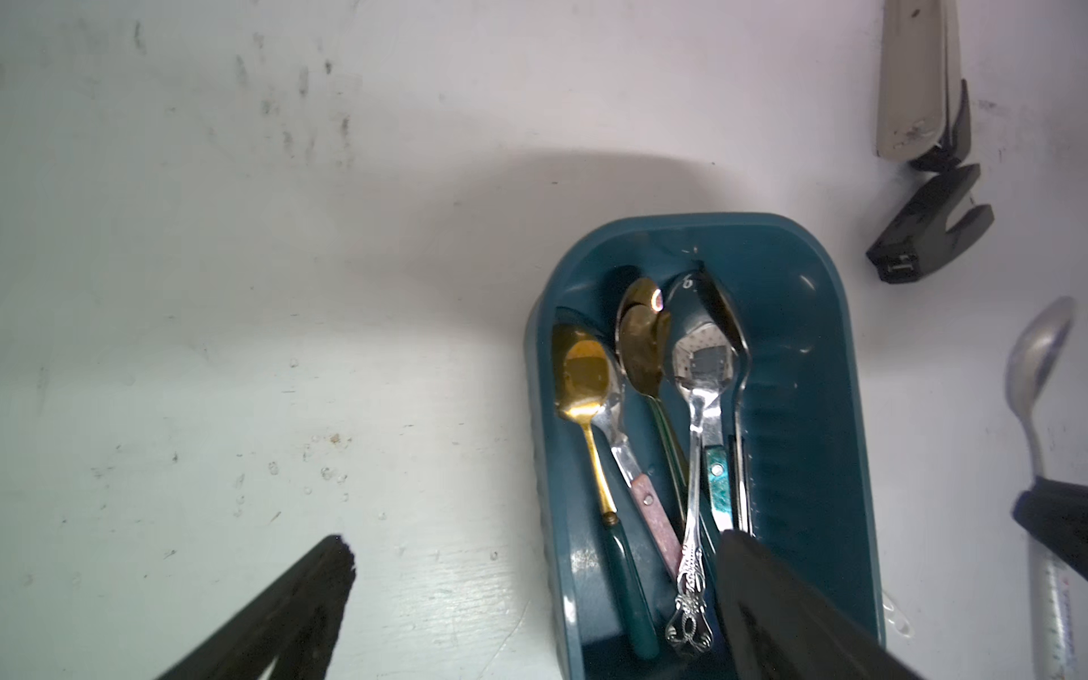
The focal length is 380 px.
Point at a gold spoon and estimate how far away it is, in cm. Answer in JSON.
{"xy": [579, 360], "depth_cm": 20.1}
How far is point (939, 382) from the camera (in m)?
0.31
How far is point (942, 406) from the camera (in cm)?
31.3
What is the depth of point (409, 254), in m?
0.19
